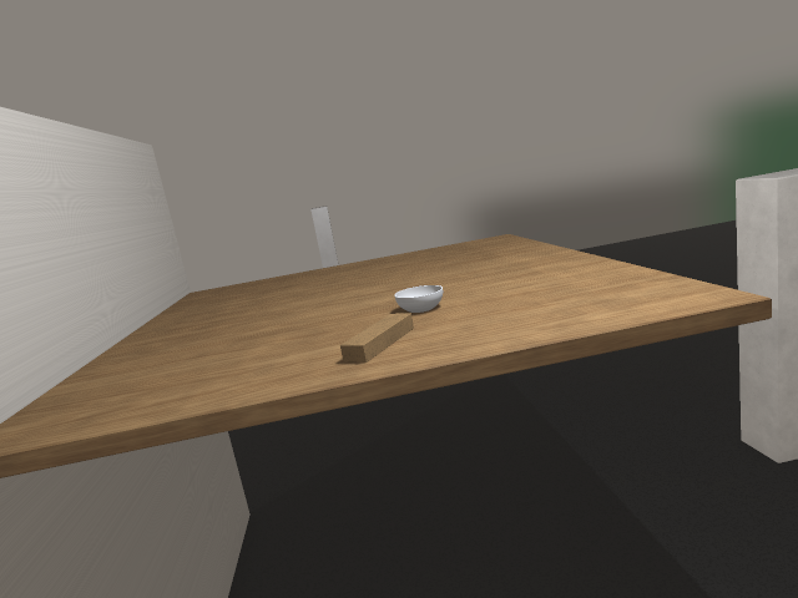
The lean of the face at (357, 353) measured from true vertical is 1°.
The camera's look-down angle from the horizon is 13°.
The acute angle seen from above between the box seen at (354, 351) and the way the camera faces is 31°.
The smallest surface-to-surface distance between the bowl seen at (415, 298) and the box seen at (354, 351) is 6.7cm.
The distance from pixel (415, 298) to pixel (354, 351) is 21.5cm.
